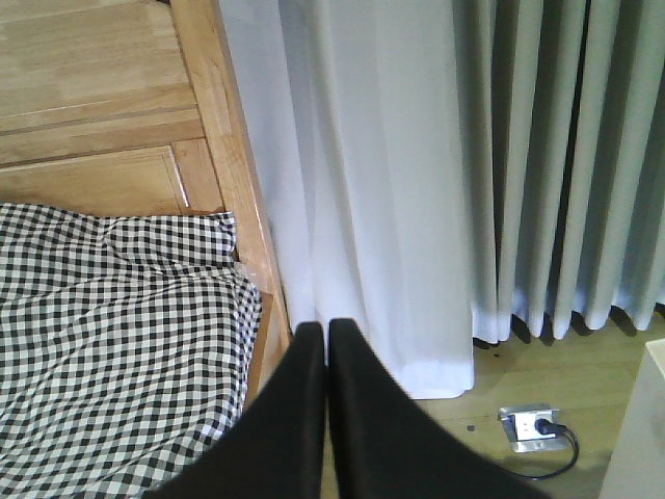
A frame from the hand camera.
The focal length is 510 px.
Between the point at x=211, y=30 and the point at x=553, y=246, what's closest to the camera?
the point at x=211, y=30
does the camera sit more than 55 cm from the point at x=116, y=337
yes
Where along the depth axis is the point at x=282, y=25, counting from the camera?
around 94.5 cm
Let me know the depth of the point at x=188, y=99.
around 86.9 cm
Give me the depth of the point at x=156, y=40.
around 83.0 cm
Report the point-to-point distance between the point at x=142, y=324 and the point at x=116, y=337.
around 4.1 cm
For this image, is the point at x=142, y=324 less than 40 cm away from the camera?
no
